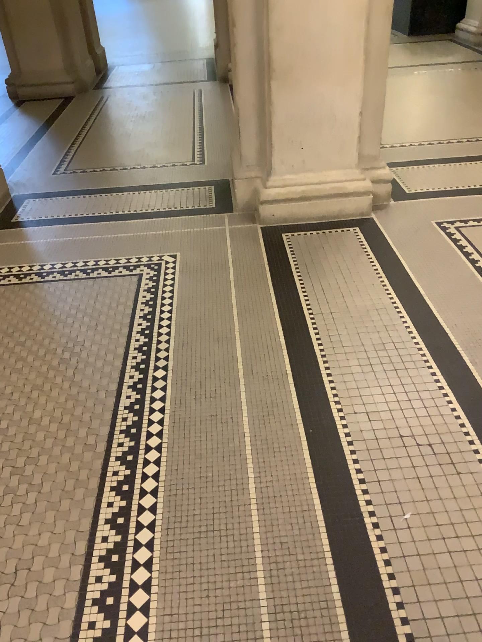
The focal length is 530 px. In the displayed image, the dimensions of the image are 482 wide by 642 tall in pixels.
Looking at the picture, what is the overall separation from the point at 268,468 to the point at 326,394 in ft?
1.42

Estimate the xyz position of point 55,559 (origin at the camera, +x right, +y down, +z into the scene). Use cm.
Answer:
(-55, 73, 159)

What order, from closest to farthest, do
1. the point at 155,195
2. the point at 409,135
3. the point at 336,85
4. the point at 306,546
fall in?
the point at 306,546, the point at 336,85, the point at 155,195, the point at 409,135

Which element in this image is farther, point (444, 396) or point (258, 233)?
point (258, 233)

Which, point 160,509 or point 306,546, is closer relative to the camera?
point 306,546

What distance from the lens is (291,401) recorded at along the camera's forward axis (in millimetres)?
2084

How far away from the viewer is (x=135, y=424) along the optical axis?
2023 millimetres

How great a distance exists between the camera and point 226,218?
11.5ft

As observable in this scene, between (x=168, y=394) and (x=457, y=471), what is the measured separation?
110cm

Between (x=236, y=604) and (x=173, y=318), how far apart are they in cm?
140

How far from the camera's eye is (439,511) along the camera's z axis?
1636mm

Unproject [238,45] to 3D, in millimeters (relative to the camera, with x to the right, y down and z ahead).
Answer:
(-8, -1566, 3100)

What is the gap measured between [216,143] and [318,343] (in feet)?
9.94

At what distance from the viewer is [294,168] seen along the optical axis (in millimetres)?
3262

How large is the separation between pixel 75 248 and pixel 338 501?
7.52ft

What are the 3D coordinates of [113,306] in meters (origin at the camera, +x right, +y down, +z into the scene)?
(-0.65, -0.04, 2.71)

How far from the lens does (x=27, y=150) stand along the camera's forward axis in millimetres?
4871

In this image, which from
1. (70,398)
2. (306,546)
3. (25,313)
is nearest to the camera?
(306,546)

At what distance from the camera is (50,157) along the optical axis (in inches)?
183

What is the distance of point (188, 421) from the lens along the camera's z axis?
2027 mm

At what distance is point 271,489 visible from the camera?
1.75 meters

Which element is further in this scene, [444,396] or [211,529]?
[444,396]

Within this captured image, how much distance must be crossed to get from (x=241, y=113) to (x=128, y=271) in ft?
4.03
